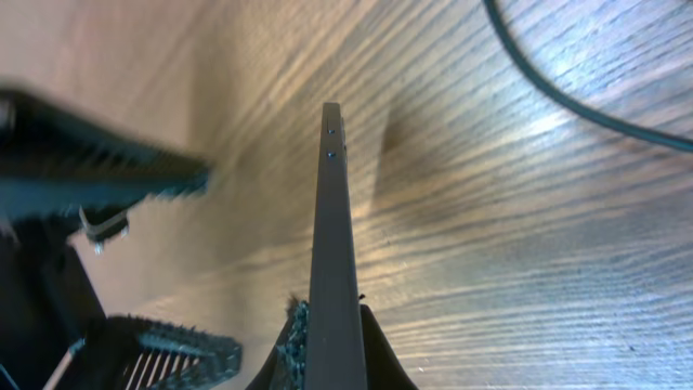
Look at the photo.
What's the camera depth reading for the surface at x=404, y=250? 22.8 centimeters.
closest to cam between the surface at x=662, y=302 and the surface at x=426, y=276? The surface at x=662, y=302.
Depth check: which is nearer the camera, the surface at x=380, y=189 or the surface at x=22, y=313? The surface at x=22, y=313.
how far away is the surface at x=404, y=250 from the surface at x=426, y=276 2.1 centimeters.
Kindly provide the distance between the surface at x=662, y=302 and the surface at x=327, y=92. 21.3 centimeters.
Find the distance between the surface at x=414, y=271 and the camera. 22.6 centimeters.
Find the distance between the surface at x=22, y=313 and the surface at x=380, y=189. 18.9 centimeters.
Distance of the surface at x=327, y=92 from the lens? 24.3 centimeters.
